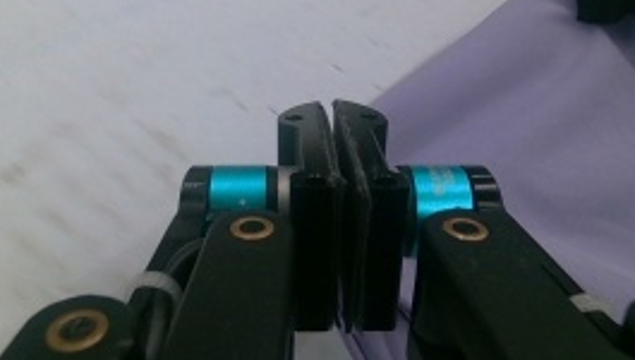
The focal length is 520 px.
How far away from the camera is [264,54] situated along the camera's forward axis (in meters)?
0.219

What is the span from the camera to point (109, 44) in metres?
0.196

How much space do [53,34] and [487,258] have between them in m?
0.184

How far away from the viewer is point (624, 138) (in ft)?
0.828

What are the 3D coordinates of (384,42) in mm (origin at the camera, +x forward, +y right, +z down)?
(248, 32, -66)

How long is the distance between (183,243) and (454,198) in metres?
0.045

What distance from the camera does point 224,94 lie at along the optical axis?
201 millimetres

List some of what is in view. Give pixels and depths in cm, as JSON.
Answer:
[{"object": "lilac garment", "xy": [590, 142], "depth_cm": 24.5}]

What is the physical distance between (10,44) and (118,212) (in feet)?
0.267

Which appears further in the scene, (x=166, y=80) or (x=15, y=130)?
(x=166, y=80)

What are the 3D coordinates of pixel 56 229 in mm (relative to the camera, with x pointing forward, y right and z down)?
(153, -79, 15)

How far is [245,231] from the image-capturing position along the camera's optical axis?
0.076 m

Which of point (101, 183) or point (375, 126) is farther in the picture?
point (101, 183)

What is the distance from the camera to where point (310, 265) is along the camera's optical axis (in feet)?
0.291

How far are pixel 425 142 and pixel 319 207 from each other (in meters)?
0.145

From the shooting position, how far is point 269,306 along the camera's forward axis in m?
0.061

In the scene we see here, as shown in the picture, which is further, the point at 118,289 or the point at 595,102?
the point at 595,102

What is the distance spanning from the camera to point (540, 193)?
22.3 cm
